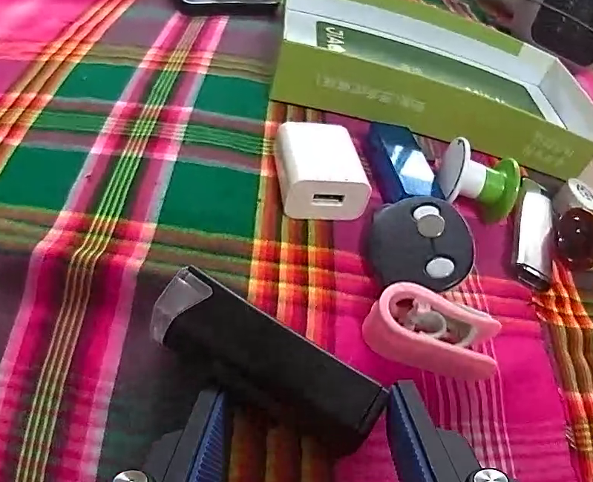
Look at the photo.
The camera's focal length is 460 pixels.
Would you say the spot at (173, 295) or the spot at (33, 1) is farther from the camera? The spot at (33, 1).
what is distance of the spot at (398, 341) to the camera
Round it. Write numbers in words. Fourteen centimetres.
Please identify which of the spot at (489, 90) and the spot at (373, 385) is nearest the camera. The spot at (373, 385).
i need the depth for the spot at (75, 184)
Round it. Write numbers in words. Seventeen centimetres.
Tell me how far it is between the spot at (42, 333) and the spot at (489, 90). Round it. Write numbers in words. Thirty-two centimetres.
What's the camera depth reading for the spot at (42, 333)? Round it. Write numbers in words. Twelve centimetres.
